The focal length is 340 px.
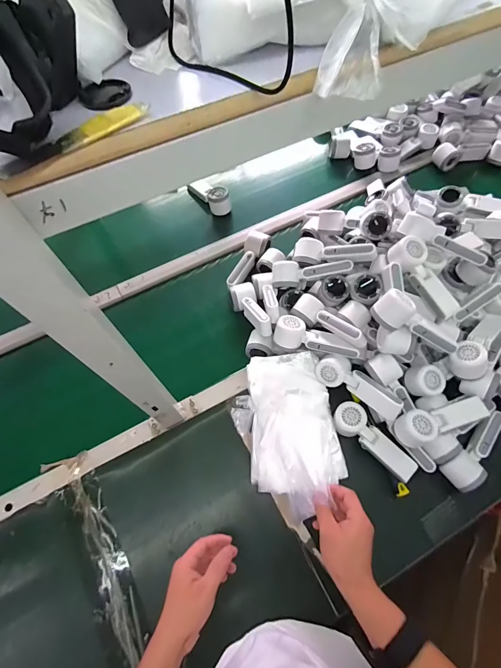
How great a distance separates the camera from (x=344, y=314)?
0.68 m

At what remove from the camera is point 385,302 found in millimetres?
583

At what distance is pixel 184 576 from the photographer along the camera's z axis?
43.9cm

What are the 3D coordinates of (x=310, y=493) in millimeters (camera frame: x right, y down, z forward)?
(91, 239, 512)

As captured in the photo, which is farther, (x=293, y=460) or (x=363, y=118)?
(x=363, y=118)

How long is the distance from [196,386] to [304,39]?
1.951 feet

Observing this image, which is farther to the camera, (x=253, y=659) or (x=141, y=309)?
(x=141, y=309)

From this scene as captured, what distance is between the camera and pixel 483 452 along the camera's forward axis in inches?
24.38

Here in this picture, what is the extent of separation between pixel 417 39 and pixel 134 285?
72.8 centimetres

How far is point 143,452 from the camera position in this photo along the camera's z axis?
2.130 feet

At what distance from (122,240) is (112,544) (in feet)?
2.48

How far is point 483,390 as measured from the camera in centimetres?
61.8

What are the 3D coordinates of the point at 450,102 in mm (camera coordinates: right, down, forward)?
(601, -695, 1022)

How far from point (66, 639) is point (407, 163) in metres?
1.36

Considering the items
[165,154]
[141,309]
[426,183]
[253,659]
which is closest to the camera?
[253,659]

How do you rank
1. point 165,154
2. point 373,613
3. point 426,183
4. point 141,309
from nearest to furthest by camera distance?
point 373,613, point 141,309, point 165,154, point 426,183

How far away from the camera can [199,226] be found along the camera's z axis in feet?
3.22

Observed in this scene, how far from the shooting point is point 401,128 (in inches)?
40.11

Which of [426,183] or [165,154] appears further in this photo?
[426,183]

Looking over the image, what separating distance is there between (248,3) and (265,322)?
1.636 feet

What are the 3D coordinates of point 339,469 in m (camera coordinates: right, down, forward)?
(0.159, 0.240, 0.605)

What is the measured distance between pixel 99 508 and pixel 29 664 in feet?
0.75

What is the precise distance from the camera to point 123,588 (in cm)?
56.0
